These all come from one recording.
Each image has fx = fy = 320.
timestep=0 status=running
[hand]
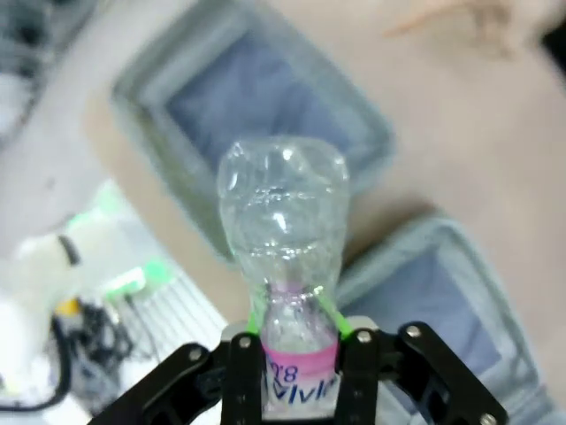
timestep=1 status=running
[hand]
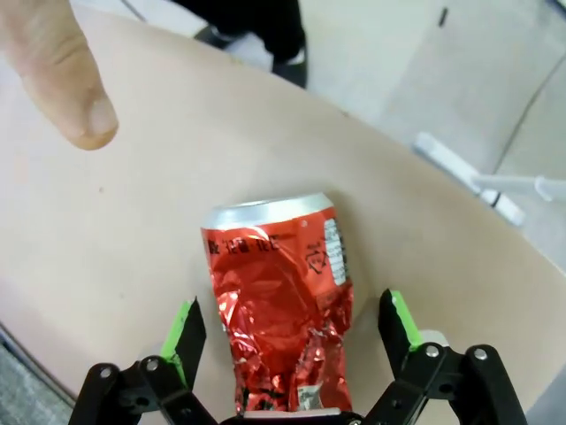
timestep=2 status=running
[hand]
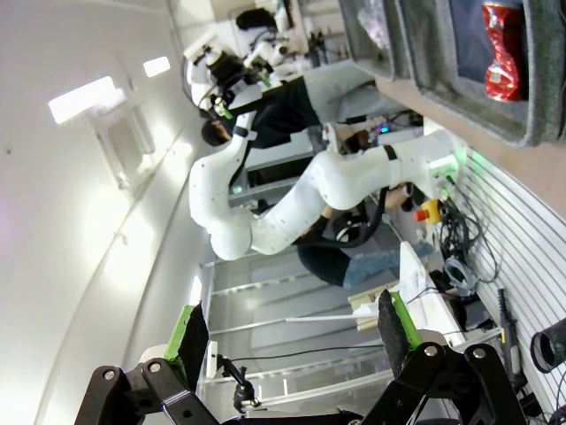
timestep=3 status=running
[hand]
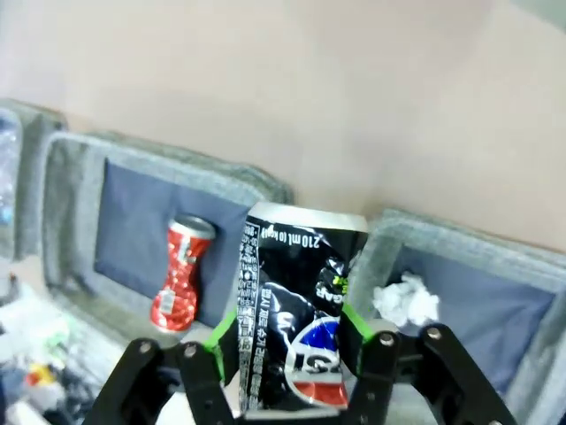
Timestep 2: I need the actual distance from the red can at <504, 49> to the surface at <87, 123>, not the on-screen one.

Close to 111.9 in.

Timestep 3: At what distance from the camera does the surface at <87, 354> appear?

25.3 in from the camera.

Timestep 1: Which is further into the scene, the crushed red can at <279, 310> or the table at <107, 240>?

the table

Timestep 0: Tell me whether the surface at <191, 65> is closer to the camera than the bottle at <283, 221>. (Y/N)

N

